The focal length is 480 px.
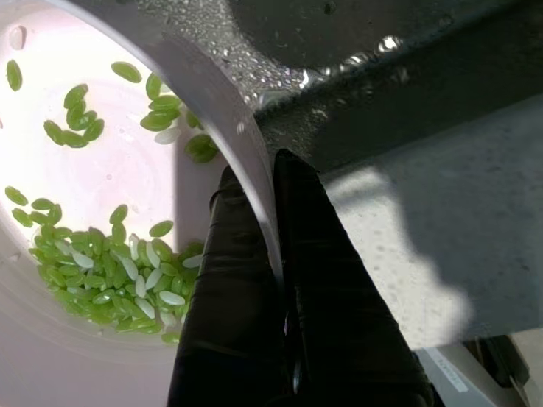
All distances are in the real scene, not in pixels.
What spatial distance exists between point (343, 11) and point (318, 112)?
0.087 metres

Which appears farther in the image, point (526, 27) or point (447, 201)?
point (526, 27)

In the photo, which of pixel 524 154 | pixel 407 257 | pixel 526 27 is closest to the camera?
pixel 524 154

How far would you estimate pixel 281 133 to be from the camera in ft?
1.450

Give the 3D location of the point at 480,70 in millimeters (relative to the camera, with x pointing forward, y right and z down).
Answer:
(376, 159, -103)

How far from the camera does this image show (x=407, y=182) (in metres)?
0.203

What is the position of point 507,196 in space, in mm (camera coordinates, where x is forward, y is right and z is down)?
(194, 92, -3)

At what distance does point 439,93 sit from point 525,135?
220mm

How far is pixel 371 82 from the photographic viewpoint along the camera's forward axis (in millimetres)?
405

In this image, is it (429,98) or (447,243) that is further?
(429,98)

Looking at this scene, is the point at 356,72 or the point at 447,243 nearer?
the point at 447,243

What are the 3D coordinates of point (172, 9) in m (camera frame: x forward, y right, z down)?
(0.416, -0.091, -0.175)

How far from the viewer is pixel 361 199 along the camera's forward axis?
21.1 centimetres

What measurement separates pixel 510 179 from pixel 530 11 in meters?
0.227

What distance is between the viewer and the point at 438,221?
0.671ft

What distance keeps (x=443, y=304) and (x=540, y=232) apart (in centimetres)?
5.1

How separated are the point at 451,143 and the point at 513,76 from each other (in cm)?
21.6

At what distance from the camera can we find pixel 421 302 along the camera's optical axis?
22.4 centimetres

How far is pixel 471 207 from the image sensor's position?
200mm

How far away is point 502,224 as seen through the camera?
7.84 inches

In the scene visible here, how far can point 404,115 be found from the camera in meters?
0.406

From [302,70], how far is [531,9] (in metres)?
0.175

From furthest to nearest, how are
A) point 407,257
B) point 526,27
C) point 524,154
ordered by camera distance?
1. point 526,27
2. point 407,257
3. point 524,154
